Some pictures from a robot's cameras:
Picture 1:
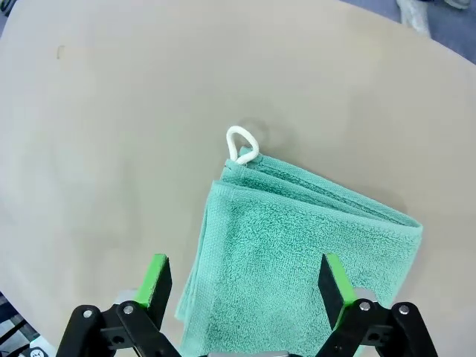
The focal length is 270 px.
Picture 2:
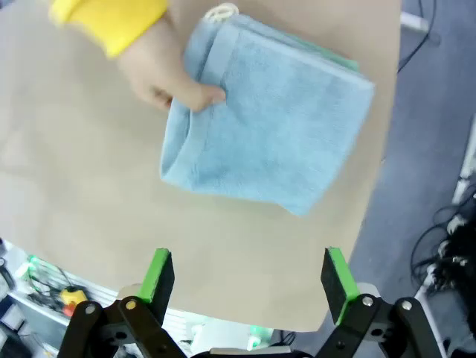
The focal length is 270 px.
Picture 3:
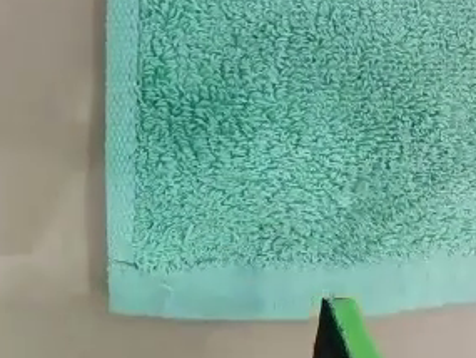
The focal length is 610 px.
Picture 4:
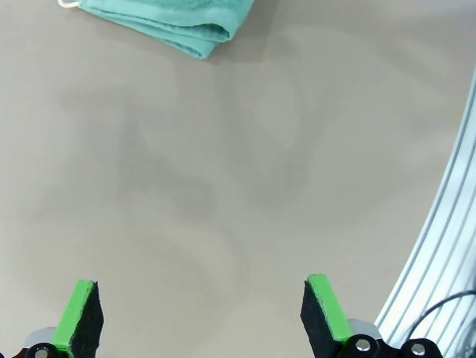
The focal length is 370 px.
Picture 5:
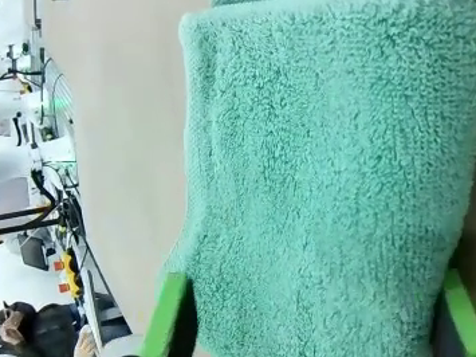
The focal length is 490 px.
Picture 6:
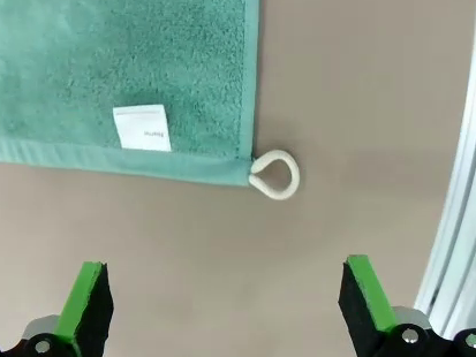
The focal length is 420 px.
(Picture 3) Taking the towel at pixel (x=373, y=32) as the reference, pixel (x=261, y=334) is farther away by 29 mm.
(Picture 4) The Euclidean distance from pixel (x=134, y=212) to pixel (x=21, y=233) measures 130 mm.
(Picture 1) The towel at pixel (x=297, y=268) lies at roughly 205 mm from the camera.
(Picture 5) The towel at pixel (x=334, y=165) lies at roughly 138 mm from the camera.
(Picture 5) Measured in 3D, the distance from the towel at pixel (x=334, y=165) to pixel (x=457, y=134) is 39 mm.
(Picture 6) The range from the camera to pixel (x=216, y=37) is 228 mm.
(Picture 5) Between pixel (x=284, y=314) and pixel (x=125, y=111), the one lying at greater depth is pixel (x=125, y=111).
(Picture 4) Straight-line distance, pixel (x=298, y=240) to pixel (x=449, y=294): 323 mm.
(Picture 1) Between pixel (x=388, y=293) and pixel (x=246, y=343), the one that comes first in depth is pixel (x=388, y=293).
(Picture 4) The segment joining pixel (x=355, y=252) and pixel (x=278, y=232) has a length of 81 mm.
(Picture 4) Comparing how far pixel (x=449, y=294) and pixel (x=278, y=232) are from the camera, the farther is pixel (x=449, y=294).
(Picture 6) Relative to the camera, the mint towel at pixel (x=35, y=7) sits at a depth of 233 mm.
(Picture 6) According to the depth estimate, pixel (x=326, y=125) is 239 mm from the camera.
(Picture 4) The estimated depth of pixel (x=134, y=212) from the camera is 341 mm.
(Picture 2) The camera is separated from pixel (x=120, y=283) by 484 mm.
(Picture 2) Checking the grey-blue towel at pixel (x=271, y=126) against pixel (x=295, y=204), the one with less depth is the grey-blue towel at pixel (x=271, y=126).
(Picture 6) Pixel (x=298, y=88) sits 234 mm from the camera.
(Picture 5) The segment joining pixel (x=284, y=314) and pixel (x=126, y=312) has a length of 489 mm.
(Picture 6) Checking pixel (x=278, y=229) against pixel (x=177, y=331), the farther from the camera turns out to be pixel (x=177, y=331).
